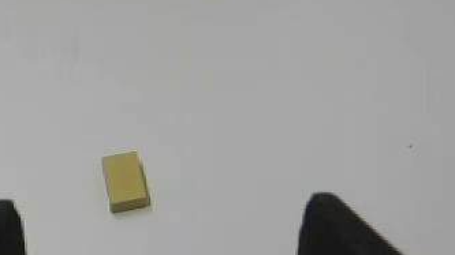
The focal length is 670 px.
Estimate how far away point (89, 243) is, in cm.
36.3
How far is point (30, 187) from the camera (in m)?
0.384
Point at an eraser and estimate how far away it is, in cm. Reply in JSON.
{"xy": [122, 169], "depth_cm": 38.0}
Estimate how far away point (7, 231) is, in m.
0.105
